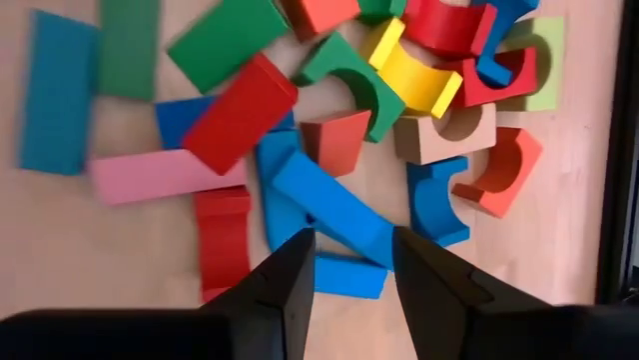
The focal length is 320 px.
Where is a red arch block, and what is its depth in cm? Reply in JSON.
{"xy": [515, 153], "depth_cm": 23.2}
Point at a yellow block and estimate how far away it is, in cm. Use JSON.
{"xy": [424, 85], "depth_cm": 20.9}
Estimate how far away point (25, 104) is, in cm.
14.8
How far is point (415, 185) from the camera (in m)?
0.23
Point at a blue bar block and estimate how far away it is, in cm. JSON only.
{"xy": [349, 276], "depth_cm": 22.2}
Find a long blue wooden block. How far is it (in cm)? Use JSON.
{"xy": [61, 88], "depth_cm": 15.0}
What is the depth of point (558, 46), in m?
0.22
